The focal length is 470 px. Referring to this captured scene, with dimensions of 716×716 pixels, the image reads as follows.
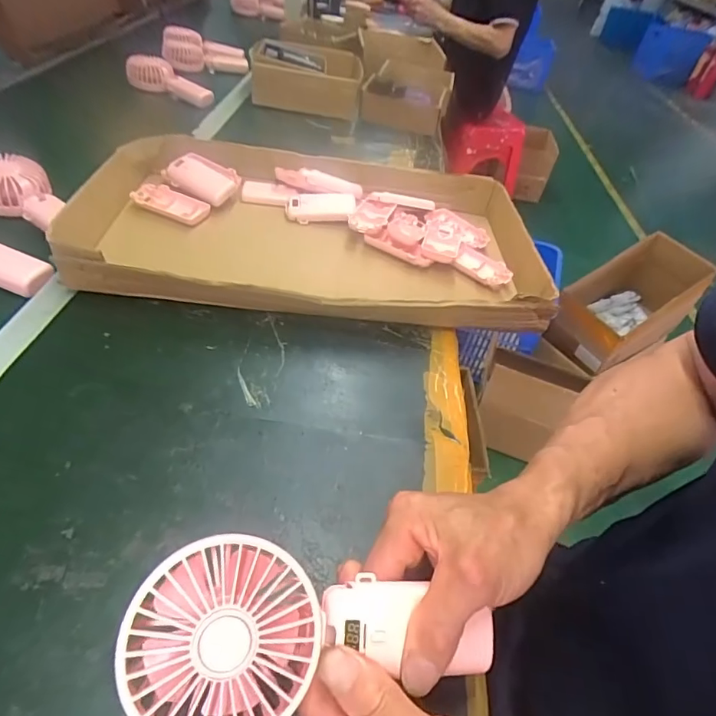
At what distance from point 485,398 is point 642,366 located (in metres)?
0.83

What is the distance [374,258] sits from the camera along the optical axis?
604 mm

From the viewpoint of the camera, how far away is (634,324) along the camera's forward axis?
1.57 meters

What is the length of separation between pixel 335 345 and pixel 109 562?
0.27 metres

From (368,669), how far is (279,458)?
181mm

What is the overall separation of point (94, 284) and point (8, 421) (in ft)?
0.52

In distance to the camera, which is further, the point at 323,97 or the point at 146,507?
the point at 323,97

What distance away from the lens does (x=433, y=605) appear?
23.3cm

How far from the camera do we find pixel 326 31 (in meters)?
1.25

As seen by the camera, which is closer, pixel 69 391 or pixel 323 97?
pixel 69 391

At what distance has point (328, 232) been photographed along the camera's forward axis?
62.2 centimetres

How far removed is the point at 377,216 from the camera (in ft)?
2.11

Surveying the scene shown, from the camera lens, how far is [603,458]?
317mm

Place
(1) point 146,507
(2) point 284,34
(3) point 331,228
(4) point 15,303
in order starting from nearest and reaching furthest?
(1) point 146,507
(4) point 15,303
(3) point 331,228
(2) point 284,34

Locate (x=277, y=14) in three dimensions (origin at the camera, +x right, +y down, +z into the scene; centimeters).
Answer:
(-25.8, -110.6, 152.2)

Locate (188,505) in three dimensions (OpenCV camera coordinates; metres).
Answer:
(-0.122, 0.106, 0.339)

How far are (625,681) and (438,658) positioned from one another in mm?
109

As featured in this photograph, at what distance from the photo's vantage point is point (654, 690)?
233mm

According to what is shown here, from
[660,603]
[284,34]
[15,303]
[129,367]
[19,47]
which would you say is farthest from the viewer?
[284,34]

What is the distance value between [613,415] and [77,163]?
3.452 ft

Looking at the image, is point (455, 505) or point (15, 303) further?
point (15, 303)

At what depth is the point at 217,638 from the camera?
0.684 ft

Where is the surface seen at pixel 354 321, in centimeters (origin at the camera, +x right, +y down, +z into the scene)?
(-0.4, -3.9, 50.1)
